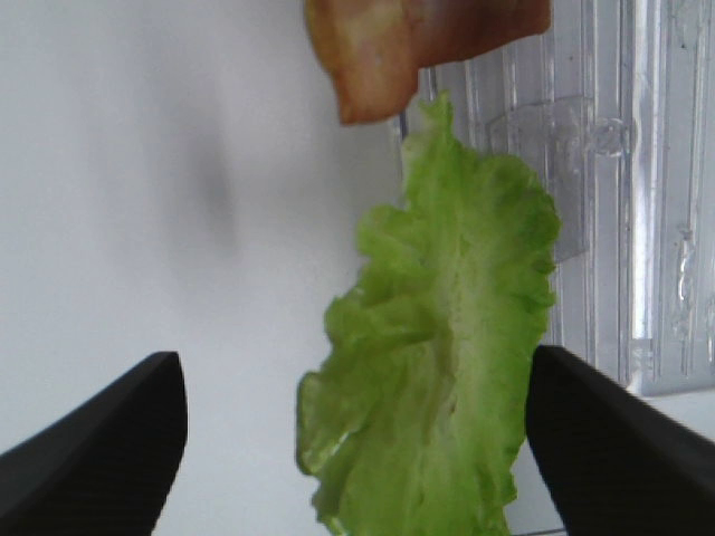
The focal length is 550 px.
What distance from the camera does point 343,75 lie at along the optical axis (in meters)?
0.075

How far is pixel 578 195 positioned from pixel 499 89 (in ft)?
0.137

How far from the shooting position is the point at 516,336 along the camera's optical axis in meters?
0.173

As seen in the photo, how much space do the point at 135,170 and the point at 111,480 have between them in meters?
0.103

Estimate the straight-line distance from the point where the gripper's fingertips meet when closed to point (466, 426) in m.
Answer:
0.041

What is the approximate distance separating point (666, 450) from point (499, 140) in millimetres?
107

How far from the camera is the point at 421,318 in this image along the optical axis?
11.7 cm

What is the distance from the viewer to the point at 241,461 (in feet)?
0.648

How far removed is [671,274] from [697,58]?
0.067 metres

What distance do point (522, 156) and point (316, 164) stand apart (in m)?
0.063

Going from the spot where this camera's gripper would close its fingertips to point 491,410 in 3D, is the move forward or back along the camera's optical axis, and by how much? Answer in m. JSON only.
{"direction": "forward", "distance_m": 0.039}

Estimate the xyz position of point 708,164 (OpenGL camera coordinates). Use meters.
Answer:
(0.108, 0.024, -0.171)

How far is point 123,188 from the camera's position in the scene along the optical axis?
16.8 cm

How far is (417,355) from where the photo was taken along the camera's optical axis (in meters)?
0.117

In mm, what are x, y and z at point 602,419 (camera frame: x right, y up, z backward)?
(40, -29, -90)

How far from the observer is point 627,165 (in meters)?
0.170

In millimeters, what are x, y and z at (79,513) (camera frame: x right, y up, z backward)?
(-38, -37, -77)

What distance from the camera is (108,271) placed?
6.91 inches

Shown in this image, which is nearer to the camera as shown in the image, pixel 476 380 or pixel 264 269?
pixel 476 380

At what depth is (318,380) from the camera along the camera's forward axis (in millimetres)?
97

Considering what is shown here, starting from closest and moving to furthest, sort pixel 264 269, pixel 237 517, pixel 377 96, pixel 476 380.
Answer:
pixel 377 96 < pixel 476 380 < pixel 264 269 < pixel 237 517

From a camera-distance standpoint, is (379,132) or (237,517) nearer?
(379,132)

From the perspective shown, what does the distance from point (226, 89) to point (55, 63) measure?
0.048 m

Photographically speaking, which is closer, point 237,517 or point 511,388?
point 511,388

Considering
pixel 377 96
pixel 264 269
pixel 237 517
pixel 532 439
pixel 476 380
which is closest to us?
pixel 377 96

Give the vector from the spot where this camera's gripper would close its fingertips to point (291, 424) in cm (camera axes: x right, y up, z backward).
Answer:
(-2.3, -3.2, -7.3)

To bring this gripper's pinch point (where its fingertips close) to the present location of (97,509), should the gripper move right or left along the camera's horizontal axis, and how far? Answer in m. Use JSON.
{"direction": "left", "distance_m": 0.038}
